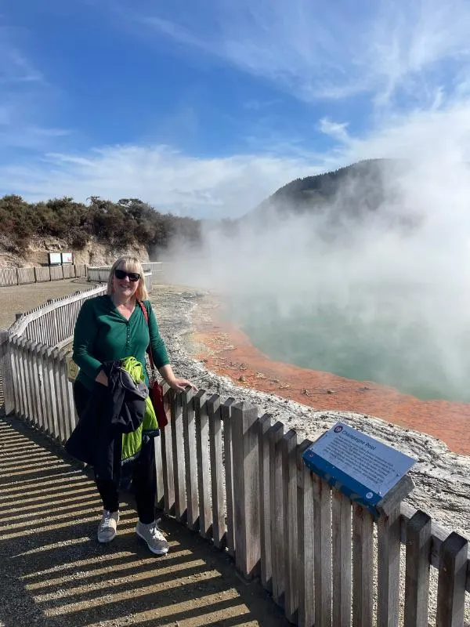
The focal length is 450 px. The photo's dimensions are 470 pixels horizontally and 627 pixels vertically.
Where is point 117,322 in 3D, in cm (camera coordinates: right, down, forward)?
(-73, 6, 280)

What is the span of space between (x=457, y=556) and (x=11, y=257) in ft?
108

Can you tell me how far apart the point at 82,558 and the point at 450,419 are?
20.8ft

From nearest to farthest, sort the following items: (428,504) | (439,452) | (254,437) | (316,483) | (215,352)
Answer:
(316,483) → (254,437) → (428,504) → (439,452) → (215,352)

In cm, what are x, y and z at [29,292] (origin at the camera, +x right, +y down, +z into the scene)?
(-930, -94, 2055)

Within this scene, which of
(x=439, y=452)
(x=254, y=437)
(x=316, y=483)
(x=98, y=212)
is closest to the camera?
(x=316, y=483)

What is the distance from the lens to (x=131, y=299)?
2934 millimetres

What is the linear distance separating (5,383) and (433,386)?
26.2 feet

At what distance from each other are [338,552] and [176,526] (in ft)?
5.00

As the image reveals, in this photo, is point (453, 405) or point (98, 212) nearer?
point (453, 405)

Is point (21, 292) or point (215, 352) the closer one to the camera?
point (215, 352)

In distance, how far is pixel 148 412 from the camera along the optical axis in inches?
111

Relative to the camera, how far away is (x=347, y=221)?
71500 millimetres

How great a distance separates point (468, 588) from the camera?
5.10 ft

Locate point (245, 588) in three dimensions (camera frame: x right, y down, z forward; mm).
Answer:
(62, 1614, 2670)

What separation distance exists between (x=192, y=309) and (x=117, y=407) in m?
15.1

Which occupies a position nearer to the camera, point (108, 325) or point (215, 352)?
point (108, 325)

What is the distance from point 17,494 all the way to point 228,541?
6.10 feet

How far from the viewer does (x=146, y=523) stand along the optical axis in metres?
2.99

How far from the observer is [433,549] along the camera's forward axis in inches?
66.1

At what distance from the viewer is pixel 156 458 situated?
3420mm

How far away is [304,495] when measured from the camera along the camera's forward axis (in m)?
2.29

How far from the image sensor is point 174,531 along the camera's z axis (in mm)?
3209
